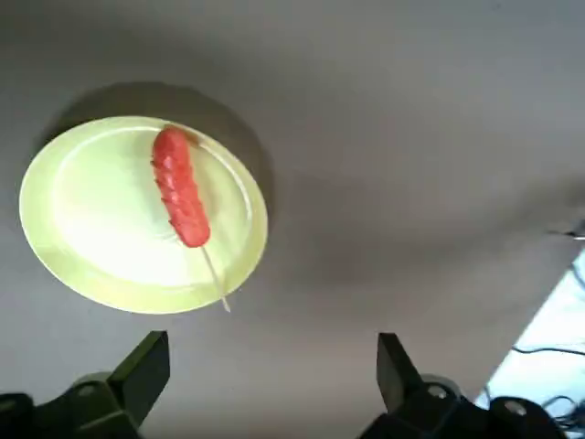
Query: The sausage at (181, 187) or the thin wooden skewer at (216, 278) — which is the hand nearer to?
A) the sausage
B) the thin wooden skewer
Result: A)
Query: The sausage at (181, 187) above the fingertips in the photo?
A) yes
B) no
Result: A)
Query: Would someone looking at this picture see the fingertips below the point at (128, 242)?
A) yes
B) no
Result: A)
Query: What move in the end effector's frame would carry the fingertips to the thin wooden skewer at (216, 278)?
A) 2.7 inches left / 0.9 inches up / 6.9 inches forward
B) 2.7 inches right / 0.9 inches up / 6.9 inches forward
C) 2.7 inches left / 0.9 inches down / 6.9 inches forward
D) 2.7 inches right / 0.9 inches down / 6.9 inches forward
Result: C)
